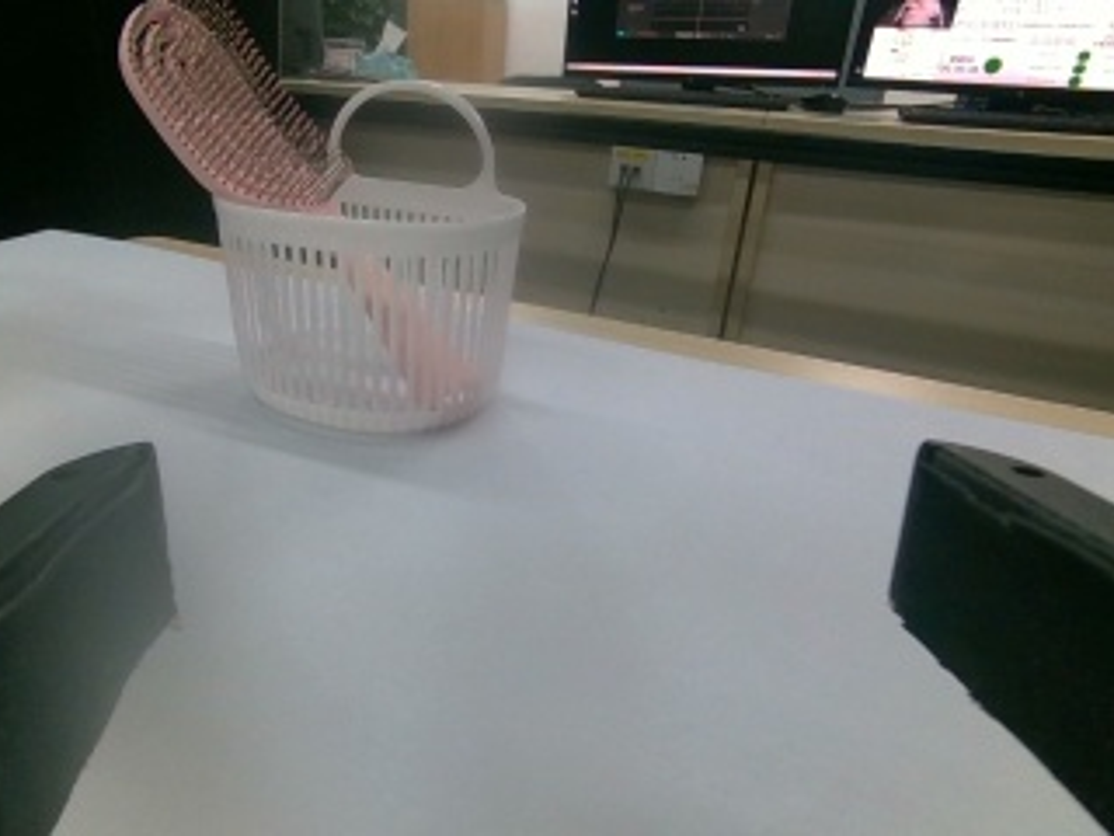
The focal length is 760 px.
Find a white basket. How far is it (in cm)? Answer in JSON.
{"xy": [367, 283], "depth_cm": 29.6}
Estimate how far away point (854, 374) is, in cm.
47.9
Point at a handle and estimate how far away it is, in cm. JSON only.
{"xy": [429, 88], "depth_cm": 34.5}
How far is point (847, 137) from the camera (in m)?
1.273
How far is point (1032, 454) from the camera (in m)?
0.338
